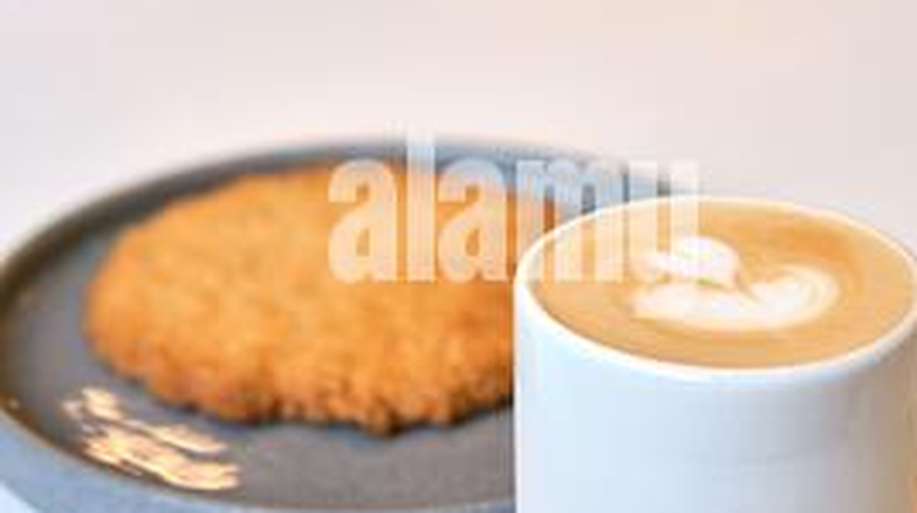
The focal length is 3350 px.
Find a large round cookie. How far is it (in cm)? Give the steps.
Pixel: (299, 316)
Opposite edges: (90, 292), (511, 326)
Size in the image = sqrt((511 - 90)^2 + (326 - 292)^2) = 422 px
Real size ≈ 9.5 cm
Depth = focal length * real size / size in the image = 3350 * 9.5 / 422 = 75.4 cm
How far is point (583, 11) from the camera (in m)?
0.996
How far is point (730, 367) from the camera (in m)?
0.614
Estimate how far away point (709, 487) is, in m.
0.616
